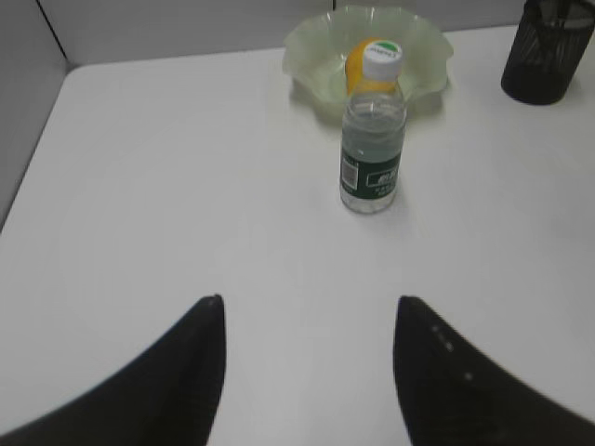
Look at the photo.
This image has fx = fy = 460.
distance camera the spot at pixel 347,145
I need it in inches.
Roughly 16.7 in.
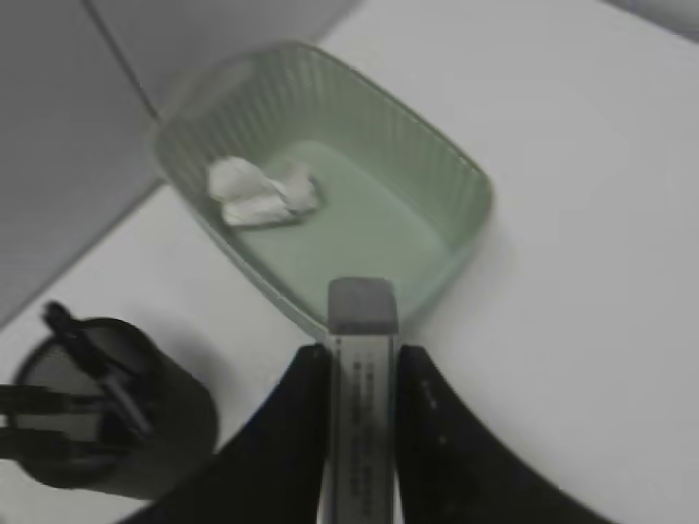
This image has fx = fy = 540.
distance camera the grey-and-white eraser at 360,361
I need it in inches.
Roughly 4.7 in.
